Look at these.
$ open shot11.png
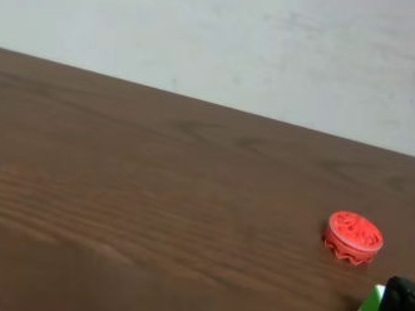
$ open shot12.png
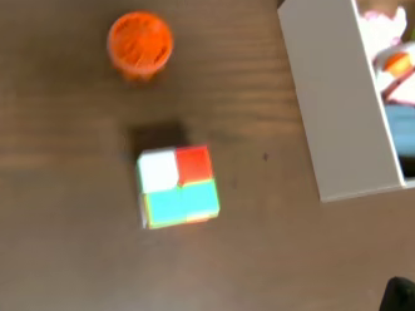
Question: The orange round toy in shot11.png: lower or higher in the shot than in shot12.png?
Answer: lower

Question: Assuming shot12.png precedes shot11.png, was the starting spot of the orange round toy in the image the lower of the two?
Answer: no

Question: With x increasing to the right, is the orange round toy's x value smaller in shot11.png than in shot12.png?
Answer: no

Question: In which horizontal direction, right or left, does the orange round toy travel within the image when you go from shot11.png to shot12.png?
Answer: left

